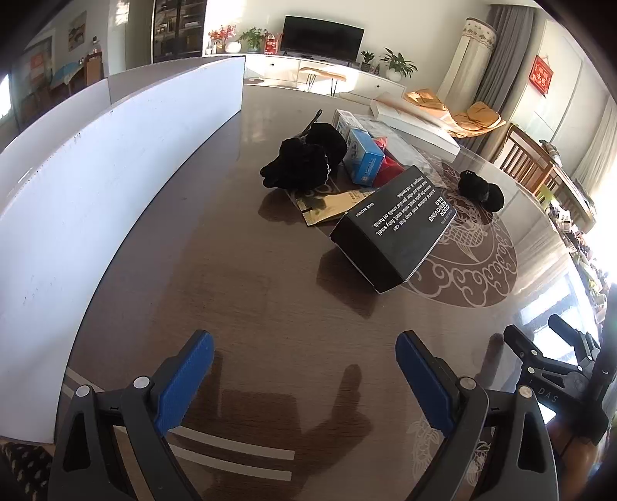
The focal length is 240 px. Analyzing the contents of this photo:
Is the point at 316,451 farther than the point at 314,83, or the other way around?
the point at 314,83

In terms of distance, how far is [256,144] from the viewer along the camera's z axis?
264mm

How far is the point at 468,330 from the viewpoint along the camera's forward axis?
16.2cm

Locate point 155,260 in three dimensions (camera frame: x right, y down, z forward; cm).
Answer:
(-10.9, -0.5, 15.2)

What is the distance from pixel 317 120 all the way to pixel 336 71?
252.9cm

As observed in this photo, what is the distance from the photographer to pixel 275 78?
2.090 m

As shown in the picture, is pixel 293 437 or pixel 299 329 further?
pixel 299 329

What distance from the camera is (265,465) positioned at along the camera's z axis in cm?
9.4

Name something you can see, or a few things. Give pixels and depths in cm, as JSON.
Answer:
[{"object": "glossy round brown table", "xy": [239, 278], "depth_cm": 15.7}, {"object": "light-blue carton", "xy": [362, 160], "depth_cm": 21.3}]

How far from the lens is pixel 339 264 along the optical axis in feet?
0.581

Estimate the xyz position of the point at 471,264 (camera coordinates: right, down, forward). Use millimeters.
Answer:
(183, -4, 209)

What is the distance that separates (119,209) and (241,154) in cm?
15.2

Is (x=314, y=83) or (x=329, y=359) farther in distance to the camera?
(x=314, y=83)

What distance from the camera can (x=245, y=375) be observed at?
4.80 inches

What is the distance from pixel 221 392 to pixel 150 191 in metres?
0.177

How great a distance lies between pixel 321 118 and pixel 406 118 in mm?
210

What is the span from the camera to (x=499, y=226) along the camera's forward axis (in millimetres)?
277

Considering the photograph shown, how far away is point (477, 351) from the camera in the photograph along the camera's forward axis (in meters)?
0.152
